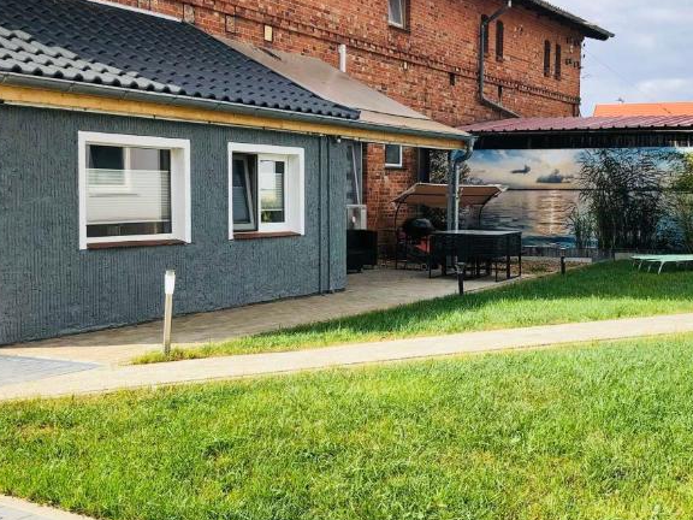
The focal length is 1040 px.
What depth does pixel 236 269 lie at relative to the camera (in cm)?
1377

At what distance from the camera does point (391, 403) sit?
24.3 ft

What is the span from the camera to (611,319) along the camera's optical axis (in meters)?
12.2

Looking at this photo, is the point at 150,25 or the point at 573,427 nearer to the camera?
the point at 573,427

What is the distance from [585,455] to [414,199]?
646 inches

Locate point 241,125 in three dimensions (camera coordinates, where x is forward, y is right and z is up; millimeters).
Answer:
(13426, -1339, 1715)

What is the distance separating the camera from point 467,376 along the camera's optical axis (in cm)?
846

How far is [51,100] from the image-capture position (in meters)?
10.5

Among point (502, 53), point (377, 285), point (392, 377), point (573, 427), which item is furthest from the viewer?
point (502, 53)

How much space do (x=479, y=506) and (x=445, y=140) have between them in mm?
14743

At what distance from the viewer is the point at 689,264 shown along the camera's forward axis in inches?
801

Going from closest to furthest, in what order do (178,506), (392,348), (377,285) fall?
(178,506) < (392,348) < (377,285)

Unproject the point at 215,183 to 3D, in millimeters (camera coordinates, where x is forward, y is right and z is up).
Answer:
(13301, -1646, 966)

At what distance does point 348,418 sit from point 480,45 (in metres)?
20.9

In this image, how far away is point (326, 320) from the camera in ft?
40.5

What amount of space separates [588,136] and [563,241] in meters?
2.38

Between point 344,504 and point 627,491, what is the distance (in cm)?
148

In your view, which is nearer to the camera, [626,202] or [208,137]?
[208,137]

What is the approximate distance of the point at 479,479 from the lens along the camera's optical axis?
5.57 metres

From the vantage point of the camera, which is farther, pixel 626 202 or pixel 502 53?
pixel 502 53

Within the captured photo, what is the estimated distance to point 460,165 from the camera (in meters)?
21.5

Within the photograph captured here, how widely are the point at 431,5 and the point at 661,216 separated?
725 cm

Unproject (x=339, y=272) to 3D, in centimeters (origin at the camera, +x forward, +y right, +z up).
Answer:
(1598, -9, -20)
